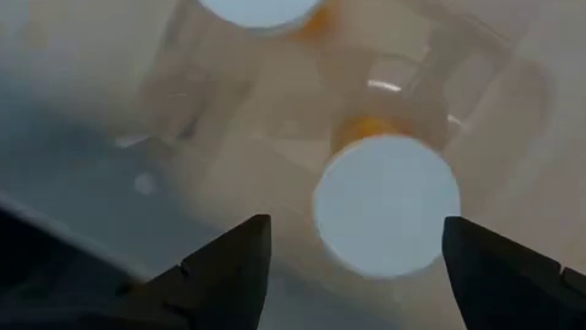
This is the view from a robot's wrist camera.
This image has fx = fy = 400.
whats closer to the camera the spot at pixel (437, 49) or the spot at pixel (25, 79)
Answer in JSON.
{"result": "spot at pixel (437, 49)"}
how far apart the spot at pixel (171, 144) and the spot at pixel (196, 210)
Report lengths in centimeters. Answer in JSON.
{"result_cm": 3.6}
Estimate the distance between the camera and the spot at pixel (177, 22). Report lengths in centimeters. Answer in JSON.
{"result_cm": 18.6}
